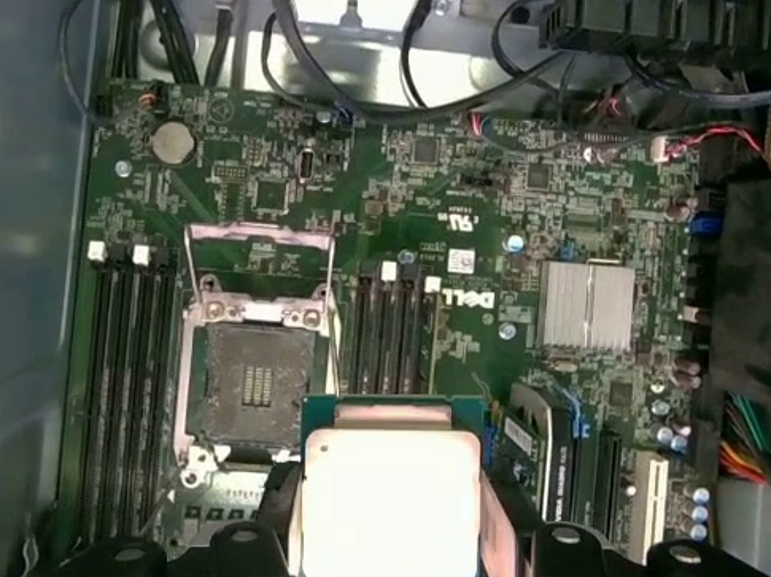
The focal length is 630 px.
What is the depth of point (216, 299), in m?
0.30
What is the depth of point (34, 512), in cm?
29.0
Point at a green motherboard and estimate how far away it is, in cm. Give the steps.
Position in the image: (514, 280)
Edge pixels: (75, 317), (680, 326)
Size in the image = √((680 − 75)² + (326 − 317)²) = 605 px
Physical size ≈ 30.2 cm
Depth = focal length × physical size / size in the image = 630 × 30.2 / 605 = 31.4 cm
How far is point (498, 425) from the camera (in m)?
0.30
